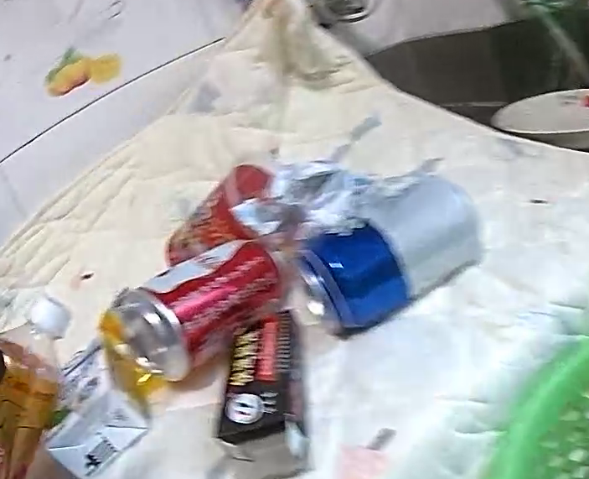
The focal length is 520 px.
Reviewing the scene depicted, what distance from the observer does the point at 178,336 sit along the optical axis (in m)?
0.301

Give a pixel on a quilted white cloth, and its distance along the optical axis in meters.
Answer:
(495,263), 0.318 meters

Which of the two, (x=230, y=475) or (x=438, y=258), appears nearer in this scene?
(x=230, y=475)

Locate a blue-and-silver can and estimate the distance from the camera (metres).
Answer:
(395,263), 0.297 metres

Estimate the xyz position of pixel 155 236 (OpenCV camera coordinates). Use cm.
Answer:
(-15.9, -0.8, 58.0)

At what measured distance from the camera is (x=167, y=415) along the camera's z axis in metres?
0.328

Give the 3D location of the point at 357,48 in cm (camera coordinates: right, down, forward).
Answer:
(8.5, -30.8, 78.4)

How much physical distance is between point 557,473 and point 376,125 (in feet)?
1.409

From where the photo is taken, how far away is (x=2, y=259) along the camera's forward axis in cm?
55.5

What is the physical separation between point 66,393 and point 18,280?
11.93 inches

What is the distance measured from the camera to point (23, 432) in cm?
28.5

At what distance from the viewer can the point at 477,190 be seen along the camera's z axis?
1.410 ft

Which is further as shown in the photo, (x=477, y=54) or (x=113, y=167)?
(x=477, y=54)

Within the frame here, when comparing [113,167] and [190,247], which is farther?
[113,167]

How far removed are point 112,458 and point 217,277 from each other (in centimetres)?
13.9

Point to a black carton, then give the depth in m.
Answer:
(265, 389), 0.271 m

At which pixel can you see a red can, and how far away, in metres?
[210,305], 0.321 metres

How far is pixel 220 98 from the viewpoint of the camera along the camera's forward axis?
23.36 inches

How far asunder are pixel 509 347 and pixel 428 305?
66mm

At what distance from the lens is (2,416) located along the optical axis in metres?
0.278

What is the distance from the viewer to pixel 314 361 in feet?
1.015
